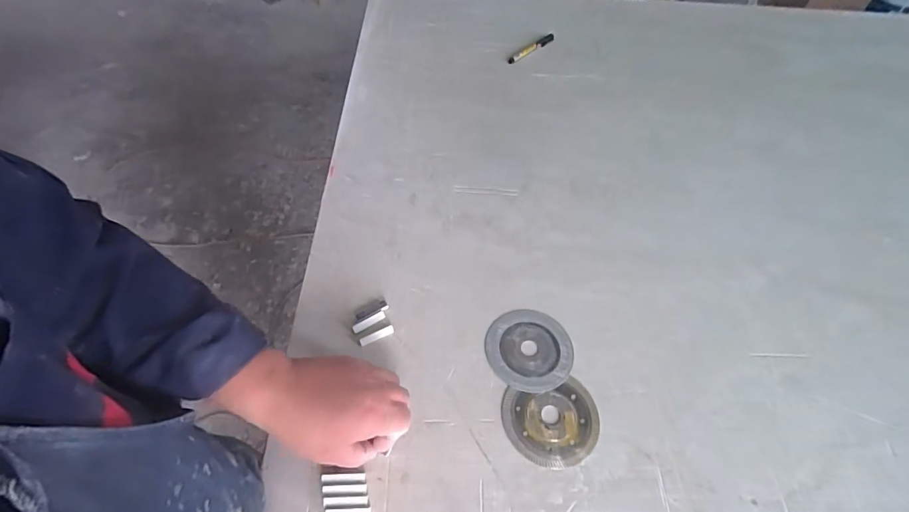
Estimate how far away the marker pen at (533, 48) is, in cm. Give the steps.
Edges: (507, 61), (554, 35)
Physical size across the view ≈ 9.9 cm
Size in the image = √((554 − 507)² + (61 − 35)²) = 54 px
Focal length ≈ 450 px
Distance from the camera = focal length × physical size ÷ size in the image = 450 × 9.9 ÷ 54 = 82.5 cm
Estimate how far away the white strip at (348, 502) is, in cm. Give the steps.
Edges: (323, 502), (368, 501)
Physical size across the view ≈ 4.1 cm
Size in the image = √((368 − 323)² + (502 − 501)²) = 45 px
Distance from the camera = focal length × physical size ÷ size in the image = 450 × 4.1 ÷ 45 = 41.0 cm
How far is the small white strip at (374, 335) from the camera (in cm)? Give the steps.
Edges: (359, 343), (393, 327)
Physical size across the view ≈ 4.2 cm
Size in the image = √((393 − 359)² + (343 − 327)²) = 38 px
Distance from the camera = focal length × physical size ÷ size in the image = 450 × 4.2 ÷ 38 = 49.7 cm
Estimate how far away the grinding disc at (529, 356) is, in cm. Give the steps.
Edges: (484, 351), (573, 351)
Physical size across the view ≈ 9.9 cm
Size in the image = 573 − 484 = 89 px
Distance from the camera = focal length × physical size ÷ size in the image = 450 × 9.9 ÷ 89 = 50.1 cm
